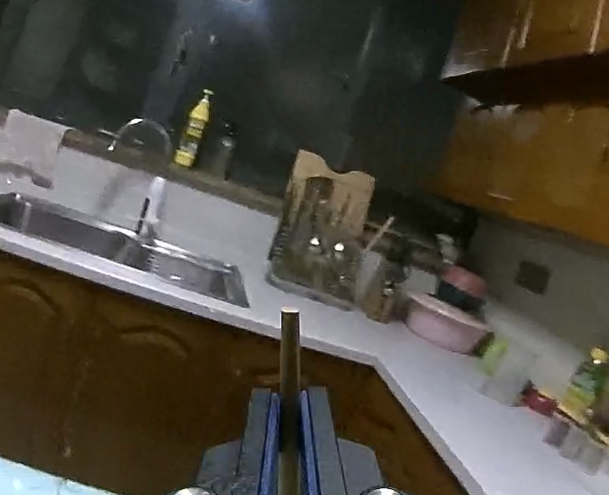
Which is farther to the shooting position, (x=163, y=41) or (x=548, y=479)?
(x=163, y=41)

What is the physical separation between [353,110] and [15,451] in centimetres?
162.0

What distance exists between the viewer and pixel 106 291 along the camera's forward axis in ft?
3.773

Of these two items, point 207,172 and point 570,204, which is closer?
point 570,204

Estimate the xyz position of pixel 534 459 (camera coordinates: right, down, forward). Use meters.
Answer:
(0.481, 0.431, 0.930)

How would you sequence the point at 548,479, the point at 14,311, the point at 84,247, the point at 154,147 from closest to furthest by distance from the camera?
1. the point at 548,479
2. the point at 14,311
3. the point at 84,247
4. the point at 154,147

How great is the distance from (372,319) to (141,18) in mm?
1364

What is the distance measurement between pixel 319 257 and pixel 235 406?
0.554 metres

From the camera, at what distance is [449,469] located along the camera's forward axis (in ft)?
2.800

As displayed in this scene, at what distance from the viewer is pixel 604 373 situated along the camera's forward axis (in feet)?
3.728

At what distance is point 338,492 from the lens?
0.078 meters

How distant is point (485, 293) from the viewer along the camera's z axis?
6.067ft

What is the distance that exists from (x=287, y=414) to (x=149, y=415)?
1242 mm

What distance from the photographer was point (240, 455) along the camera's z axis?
93 millimetres

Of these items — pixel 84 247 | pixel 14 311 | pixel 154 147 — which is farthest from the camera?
pixel 154 147

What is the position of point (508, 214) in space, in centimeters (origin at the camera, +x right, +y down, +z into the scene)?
(58.8, -9.8, 141.1)

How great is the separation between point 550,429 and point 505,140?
0.906m

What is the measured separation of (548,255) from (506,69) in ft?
2.035

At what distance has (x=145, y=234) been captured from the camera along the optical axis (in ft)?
5.103

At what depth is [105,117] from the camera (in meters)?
1.726

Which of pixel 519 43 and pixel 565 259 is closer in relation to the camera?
pixel 519 43

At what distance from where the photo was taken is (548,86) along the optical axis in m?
1.364

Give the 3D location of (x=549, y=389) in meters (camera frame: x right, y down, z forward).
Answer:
(0.723, 0.406, 1.357)
